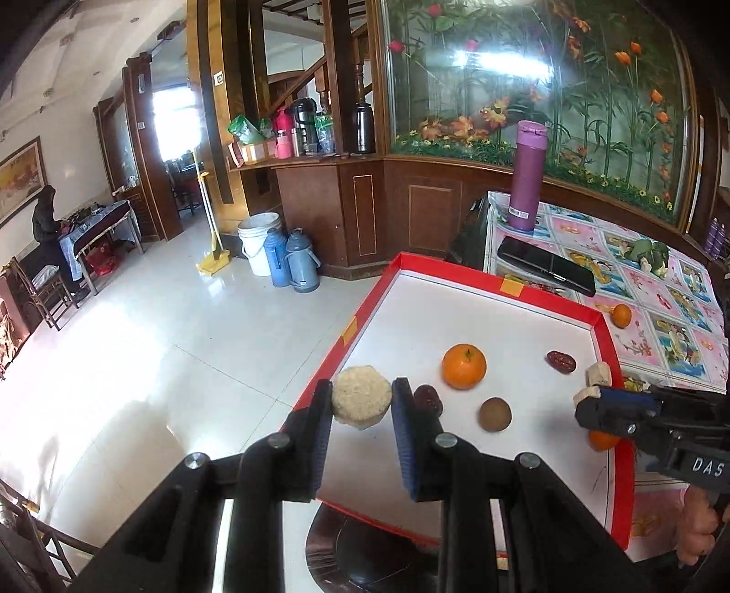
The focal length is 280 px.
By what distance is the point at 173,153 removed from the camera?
277.2 cm

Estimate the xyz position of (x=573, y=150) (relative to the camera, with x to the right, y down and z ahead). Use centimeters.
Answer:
(104.9, -81.1, 90.4)

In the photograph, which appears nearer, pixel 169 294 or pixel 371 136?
pixel 371 136

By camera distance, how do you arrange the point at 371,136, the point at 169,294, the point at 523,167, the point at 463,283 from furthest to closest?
1. the point at 169,294
2. the point at 371,136
3. the point at 523,167
4. the point at 463,283

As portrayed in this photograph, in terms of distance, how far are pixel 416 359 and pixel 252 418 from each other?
3.394 feet

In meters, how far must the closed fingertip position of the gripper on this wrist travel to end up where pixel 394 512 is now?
0.090

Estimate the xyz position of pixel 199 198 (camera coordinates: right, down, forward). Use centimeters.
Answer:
(-225.4, -161.9, 319.6)

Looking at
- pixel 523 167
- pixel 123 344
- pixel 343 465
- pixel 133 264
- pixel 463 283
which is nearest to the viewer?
pixel 343 465

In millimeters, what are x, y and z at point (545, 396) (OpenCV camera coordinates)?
(159, 71, 195)

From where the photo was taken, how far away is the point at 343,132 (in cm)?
128.9

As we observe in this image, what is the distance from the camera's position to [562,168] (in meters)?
0.977

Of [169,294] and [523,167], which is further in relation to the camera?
[169,294]

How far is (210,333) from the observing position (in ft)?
4.796

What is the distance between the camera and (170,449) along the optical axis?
91.0 cm

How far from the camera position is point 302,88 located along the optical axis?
141.1cm

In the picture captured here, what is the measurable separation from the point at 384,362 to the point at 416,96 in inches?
57.64

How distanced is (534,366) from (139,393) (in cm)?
167.6

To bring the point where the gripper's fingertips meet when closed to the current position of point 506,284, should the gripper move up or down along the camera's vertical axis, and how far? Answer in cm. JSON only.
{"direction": "up", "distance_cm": 6.8}

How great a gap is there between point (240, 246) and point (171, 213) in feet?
5.628

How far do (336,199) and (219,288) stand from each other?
1.051 m

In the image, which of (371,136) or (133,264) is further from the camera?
(133,264)

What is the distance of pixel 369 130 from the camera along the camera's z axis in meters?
1.293

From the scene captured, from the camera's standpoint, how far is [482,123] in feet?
3.343

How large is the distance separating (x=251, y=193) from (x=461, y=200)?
1.412 meters

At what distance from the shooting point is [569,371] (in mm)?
205

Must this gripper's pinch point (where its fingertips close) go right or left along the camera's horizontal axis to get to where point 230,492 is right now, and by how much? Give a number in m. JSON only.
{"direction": "left", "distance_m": 0.038}

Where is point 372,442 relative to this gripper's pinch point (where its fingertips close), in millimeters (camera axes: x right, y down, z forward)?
(8, 53, 47)
